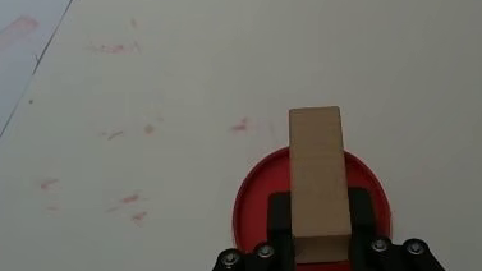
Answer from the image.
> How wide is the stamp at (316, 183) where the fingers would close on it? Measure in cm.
1.8 centimeters
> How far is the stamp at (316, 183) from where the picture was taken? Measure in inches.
Its depth is about 6.4 inches.
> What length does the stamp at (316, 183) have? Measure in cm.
I'd say 5.0 centimeters.
